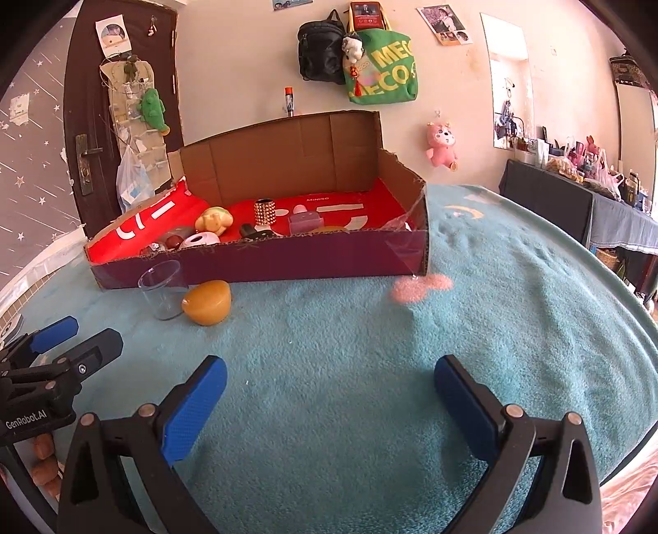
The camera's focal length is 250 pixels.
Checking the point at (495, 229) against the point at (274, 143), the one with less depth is the point at (495, 229).
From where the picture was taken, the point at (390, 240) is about 16.1 cm away.
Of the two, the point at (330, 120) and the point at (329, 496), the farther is the point at (330, 120).
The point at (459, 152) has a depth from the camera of 104.5 cm.
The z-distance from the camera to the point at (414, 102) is 93.8 cm.
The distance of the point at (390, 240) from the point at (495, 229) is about 18.6 cm.
